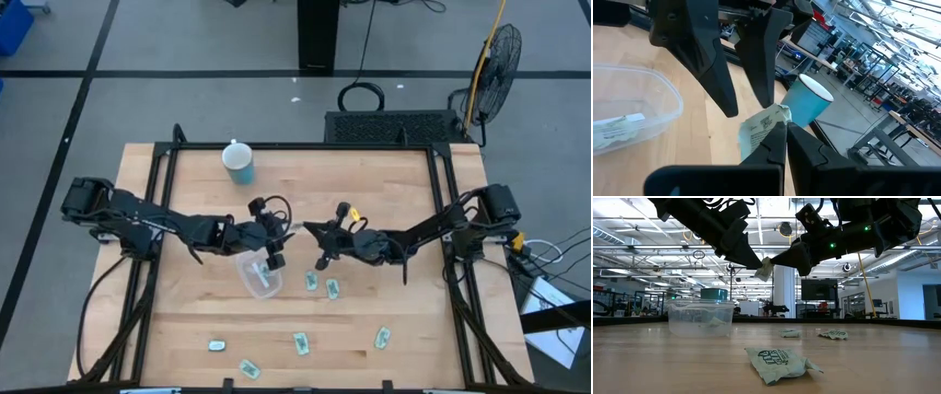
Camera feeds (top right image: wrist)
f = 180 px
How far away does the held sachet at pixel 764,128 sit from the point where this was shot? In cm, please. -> 12.9 centimetres, roughly.
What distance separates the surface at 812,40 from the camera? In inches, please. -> Maybe 95.7 inches.
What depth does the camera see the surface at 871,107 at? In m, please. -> About 5.262 metres.
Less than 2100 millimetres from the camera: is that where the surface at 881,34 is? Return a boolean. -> false
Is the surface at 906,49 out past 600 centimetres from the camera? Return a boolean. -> false
